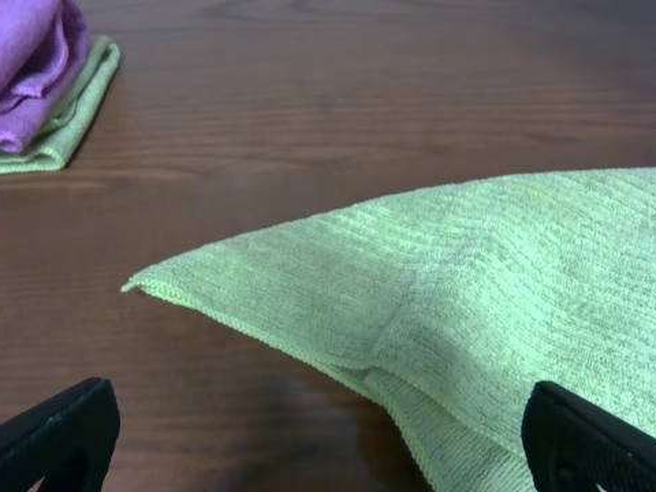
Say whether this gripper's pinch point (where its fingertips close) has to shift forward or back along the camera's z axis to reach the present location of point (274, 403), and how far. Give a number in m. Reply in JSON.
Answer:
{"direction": "forward", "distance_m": 0.112}

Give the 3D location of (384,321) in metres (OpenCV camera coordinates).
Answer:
(0.028, 0.038, 0.222)

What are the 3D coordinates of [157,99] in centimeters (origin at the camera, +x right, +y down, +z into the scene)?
(-13.9, -12.0, 35.8)

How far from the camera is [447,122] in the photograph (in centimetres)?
33.8

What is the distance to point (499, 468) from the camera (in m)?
0.190

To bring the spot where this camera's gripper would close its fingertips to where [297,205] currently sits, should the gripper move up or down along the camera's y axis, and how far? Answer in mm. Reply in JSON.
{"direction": "up", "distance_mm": 60}

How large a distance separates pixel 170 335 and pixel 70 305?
6.2 cm

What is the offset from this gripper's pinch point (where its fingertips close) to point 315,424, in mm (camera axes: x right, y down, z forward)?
(-3, 47, 106)

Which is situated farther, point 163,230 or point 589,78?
point 589,78

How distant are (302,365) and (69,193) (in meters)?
0.201

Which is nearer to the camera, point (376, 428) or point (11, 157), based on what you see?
point (376, 428)

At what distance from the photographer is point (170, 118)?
343mm

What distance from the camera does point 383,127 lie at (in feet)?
1.098

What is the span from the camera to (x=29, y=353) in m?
0.222

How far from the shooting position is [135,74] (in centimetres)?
38.1

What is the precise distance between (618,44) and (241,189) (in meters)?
0.375

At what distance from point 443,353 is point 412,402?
0.028 m

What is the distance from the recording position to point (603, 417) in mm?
77

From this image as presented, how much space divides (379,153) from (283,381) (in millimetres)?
176

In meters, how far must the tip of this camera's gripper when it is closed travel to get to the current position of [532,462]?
0.048

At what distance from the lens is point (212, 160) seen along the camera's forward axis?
1.024ft

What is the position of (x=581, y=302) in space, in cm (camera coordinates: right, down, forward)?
(13.6, 3.0, 24.0)

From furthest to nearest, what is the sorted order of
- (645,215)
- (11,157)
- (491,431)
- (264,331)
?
(11,157) > (645,215) > (264,331) > (491,431)

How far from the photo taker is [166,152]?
317mm

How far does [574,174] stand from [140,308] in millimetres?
270

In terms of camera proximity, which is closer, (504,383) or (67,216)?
(504,383)

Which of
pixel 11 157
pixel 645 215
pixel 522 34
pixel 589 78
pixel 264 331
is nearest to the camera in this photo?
pixel 264 331
